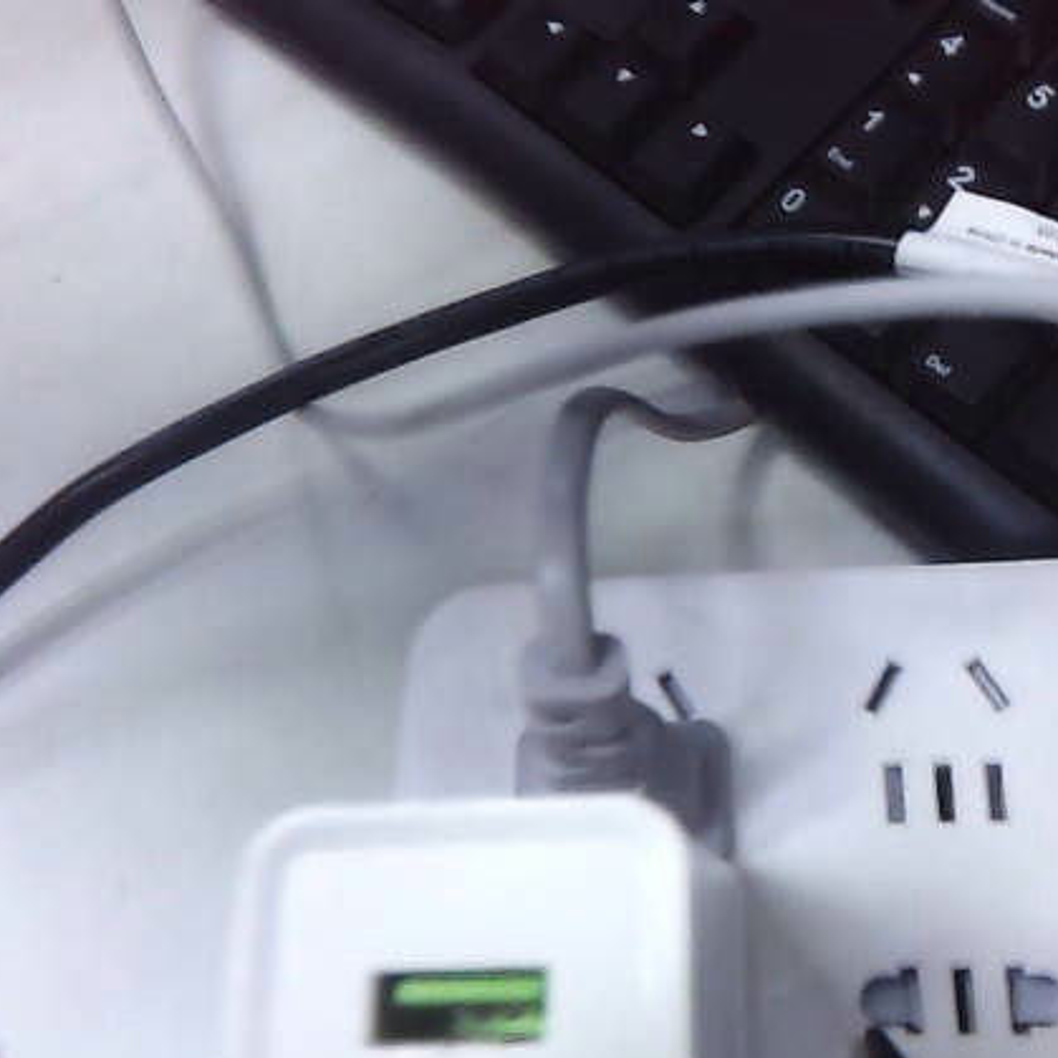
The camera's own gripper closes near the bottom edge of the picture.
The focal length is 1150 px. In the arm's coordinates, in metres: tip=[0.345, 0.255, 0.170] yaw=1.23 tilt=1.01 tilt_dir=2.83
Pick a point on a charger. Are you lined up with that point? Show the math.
Charger: at (478, 1011)
Spot straight below the gripper: (573, 1049)
Gap right in the picture ≈ -0.003 m
Gap up in the picture ≈ 0.001 m
Picture right, in the arm's axes = (cos(yaw), sin(yaw)) = (cos(1.23), sin(1.23)) = (0.334, 0.942)
Picture up, in the arm's axes = (-sin(yaw), cos(yaw)) = (-0.942, 0.334)
Move = gap right · picture right + gap up · picture up = -0.003 · (0.334, 0.942) + 0.001 · (-0.942, 0.334) = (-0.002, -0.002) m
Target = tip + move = (0.345, 0.255) + (-0.002, -0.002) = (0.343, 0.253) m
Distance to move = √((-0.002)² + (-0.002)²) = 0.003 m
Lined up (within 0.02 m)? 0.003 < 0.02, so yes
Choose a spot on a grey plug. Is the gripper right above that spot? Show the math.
Grey plug: at (604, 723)
Spot straight below the gripper: (573, 1049)
Gap right in the picture ≈ 0.000 m
Gap up in the picture ≈ 0.032 m
Picture right, in the arm's axes = (cos(yaw), sin(yaw)) = (cos(1.23), sin(1.23)) = (0.334, 0.942)
Picture up, in the arm's axes = (-sin(yaw), cos(yaw)) = (-0.942, 0.334)
Move = gap right · picture right + gap up · picture up = 0.000 · (0.334, 0.942) + 0.032 · (-0.942, 0.334) = (-0.030, 0.011) m
Target = tip + move = (0.345, 0.255) + (-0.030, 0.011) = (0.315, 0.266) m
Distance to move = √((-0.030)² + 0.011²) = 0.032 m
Lined up (within 0.02 m)? 0.032 ≥ 0.02, so no
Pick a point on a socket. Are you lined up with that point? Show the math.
Socket: at (945, 683)
Spot straight below the gripper: (573, 1049)
Gap right in the picture ≈ 0.041 m
Gap up in the picture ≈ 0.051 m
Picture right, in the arm's axes = (cos(yaw), sin(yaw)) = (cos(1.23), sin(1.23)) = (0.334, 0.942)
Picture up, in the arm's axes = (-sin(yaw), cos(yaw)) = (-0.942, 0.334)
Move = gap right · picture right + gap up · picture up = 0.041 · (0.334, 0.942) + 0.051 · (-0.942, 0.334) = (-0.034, 0.056) m
Target = tip + move = (0.345, 0.255) + (-0.034, 0.056) = (0.311, 0.311) m
Distance to move = √((-0.034)² + 0.056²) = 0.066 m
Lined up (within 0.02 m)? 0.066 ≥ 0.02, so no
